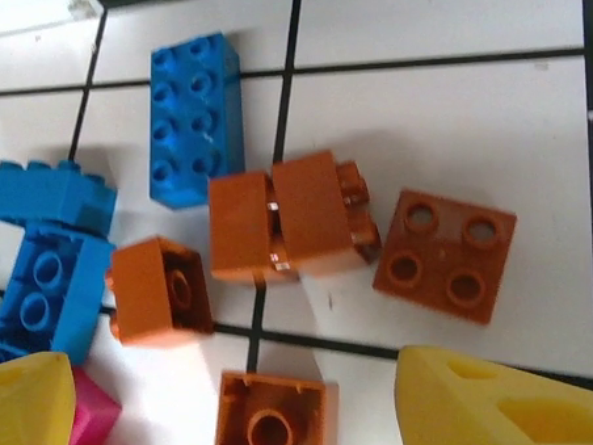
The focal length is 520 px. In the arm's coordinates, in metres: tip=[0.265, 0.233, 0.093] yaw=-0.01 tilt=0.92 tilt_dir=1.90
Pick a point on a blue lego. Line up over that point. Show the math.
Blue lego: at (15, 194)
Going straight down, the gripper lands at: (323, 382)
Offset right in the image ≈ -0.111 m
Offset up in the image ≈ 0.071 m
Image right, in the arm's axes = (cos(yaw), sin(yaw)) = (cos(-0.01), sin(-0.01)) = (1.000, -0.010)
Image up, in the arm's axes = (-sin(yaw), cos(yaw)) = (0.010, 1.000)
Move = offset right × image right + offset up × image up = -0.111 × (1.000, -0.010) + 0.071 × (0.010, 1.000) = (-0.110, 0.072) m
New position = tip + move = (0.265, 0.233) + (-0.110, 0.072) = (0.155, 0.305) m
Distance to move = √((-0.110)² + 0.072²) = 0.131 m
Lined up to begin with (within 0.02 m)? 0.131 ≥ 0.02, so no
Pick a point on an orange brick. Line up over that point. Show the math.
Orange brick: at (446, 250)
Going straight down, the gripper lands at: (323, 382)
Offset right in the image ≈ 0.039 m
Offset up in the image ≈ 0.033 m
Image right, in the arm's axes = (cos(yaw), sin(yaw)) = (cos(-0.01), sin(-0.01)) = (1.000, -0.010)
Image up, in the arm's axes = (-sin(yaw), cos(yaw)) = (0.010, 1.000)
Move = offset right × image right + offset up × image up = 0.039 × (1.000, -0.010) + 0.033 × (0.010, 1.000) = (0.039, 0.033) m
New position = tip + move = (0.265, 0.233) + (0.039, 0.033) = (0.304, 0.266) m
Distance to move = √(0.039² + 0.033²) = 0.051 m
Lined up to begin with (within 0.02 m)? 0.051 ≥ 0.02, so no
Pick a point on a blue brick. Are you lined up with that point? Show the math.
Blue brick: at (196, 75)
Going straight down, the gripper lands at: (323, 382)
Offset right in the image ≈ -0.036 m
Offset up in the image ≈ 0.108 m
Image right, in the arm's axes = (cos(yaw), sin(yaw)) = (cos(-0.01), sin(-0.01)) = (1.000, -0.010)
Image up, in the arm's axes = (-sin(yaw), cos(yaw)) = (0.010, 1.000)
Move = offset right × image right + offset up × image up = -0.036 × (1.000, -0.010) + 0.108 × (0.010, 1.000) = (-0.035, 0.108) m
New position = tip + move = (0.265, 0.233) + (-0.035, 0.108) = (0.230, 0.341) m
Distance to move = √((-0.035)² + 0.108²) = 0.114 m
Lined up (within 0.02 m)? 0.114 ≥ 0.02, so no
